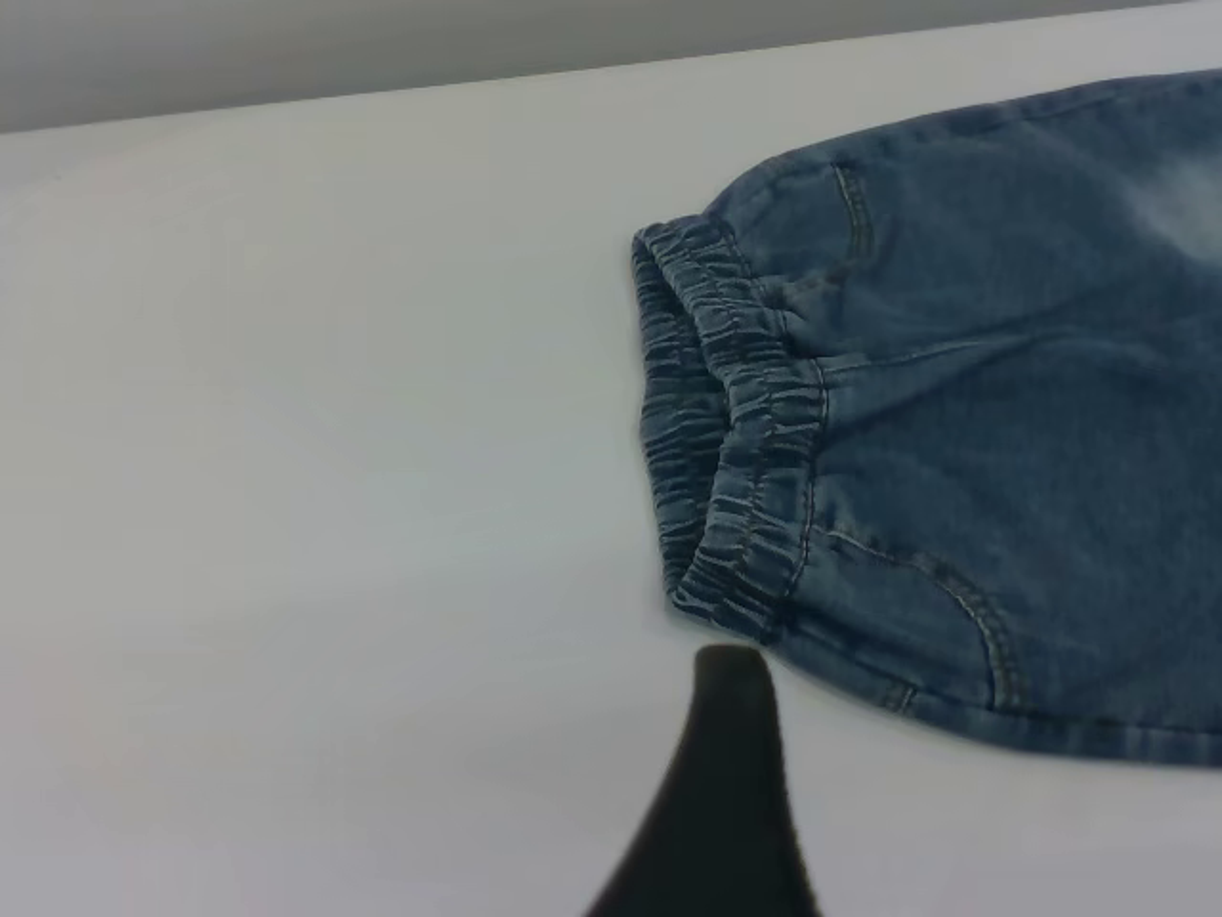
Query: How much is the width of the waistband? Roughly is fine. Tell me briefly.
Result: The waistband: about 8 centimeters.
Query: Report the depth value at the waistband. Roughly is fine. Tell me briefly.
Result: It's 52 centimeters away.
